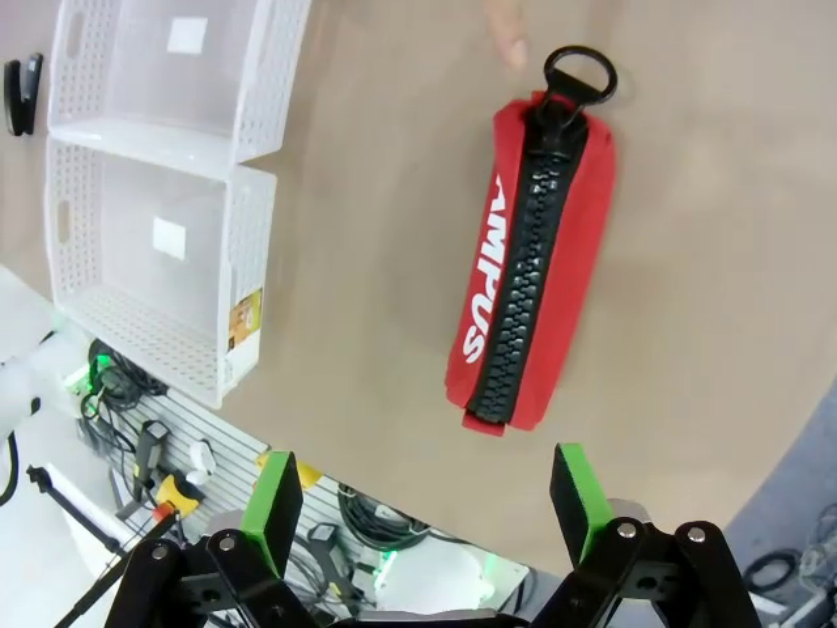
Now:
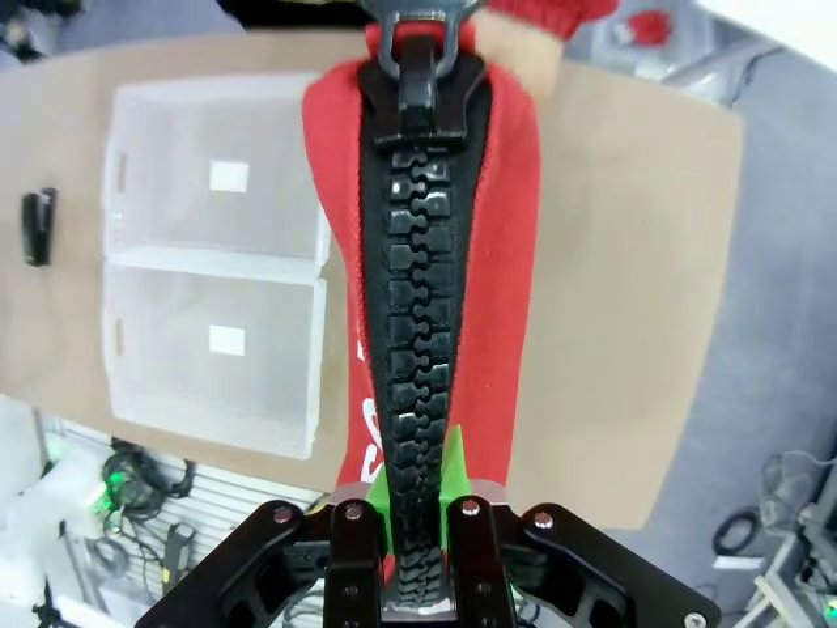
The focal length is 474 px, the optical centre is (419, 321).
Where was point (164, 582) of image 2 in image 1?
[135, 476]
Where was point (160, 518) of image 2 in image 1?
[139, 410]
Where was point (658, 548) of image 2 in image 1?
hidden
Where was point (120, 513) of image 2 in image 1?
[98, 398]
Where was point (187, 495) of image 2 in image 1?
[164, 394]
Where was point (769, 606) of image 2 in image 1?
out of view
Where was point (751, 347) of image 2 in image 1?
out of view
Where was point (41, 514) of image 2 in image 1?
[16, 388]
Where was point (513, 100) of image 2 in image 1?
moved
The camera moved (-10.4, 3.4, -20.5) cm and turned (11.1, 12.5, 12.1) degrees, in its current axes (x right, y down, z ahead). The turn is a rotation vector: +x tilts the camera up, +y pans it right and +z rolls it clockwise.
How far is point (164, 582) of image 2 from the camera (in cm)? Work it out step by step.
In image 1: (135, 476)
Lens distortion: too large to triangulate
Depth ≈ 81.0 cm
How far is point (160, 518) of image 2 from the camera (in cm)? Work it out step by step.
In image 1: (139, 410)
Lens distortion: too large to triangulate
Depth ≈ 81.5 cm
